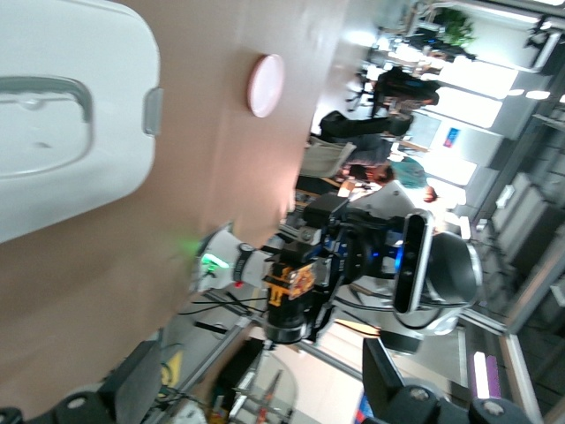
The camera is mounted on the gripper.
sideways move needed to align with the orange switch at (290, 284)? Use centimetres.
Right 1.3 cm

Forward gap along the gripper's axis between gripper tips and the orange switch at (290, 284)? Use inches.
About 3.2 in

